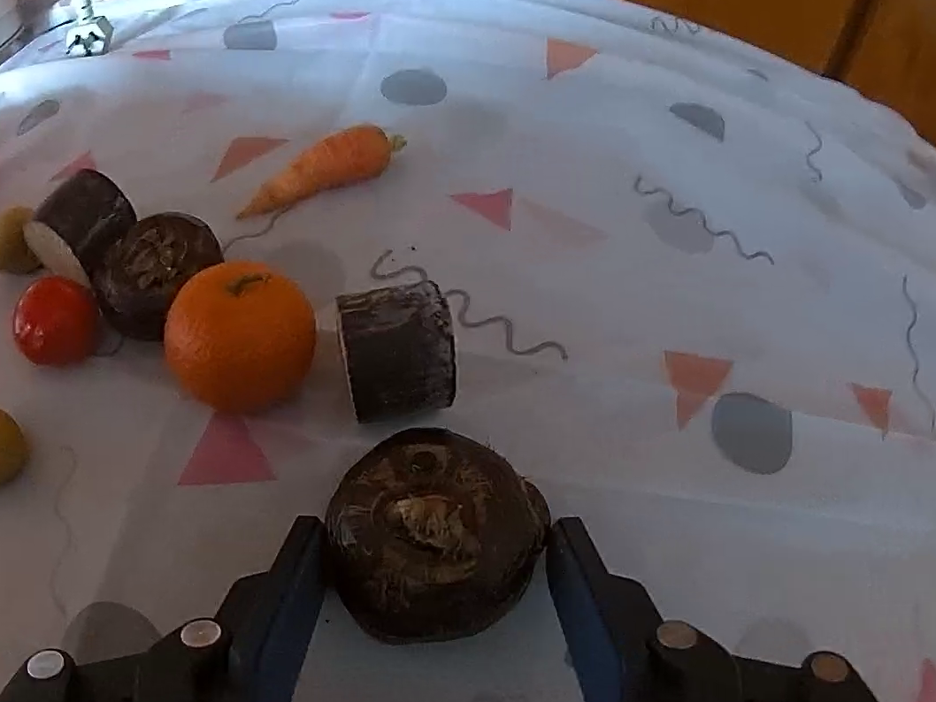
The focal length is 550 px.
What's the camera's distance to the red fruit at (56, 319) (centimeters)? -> 12.7 centimeters
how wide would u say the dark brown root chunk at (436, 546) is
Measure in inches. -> 1.8 inches
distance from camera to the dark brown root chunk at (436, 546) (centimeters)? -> 10.1 centimeters
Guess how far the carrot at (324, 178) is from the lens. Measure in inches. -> 7.3 inches
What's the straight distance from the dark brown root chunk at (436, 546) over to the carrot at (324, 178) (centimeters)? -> 14.2 centimeters
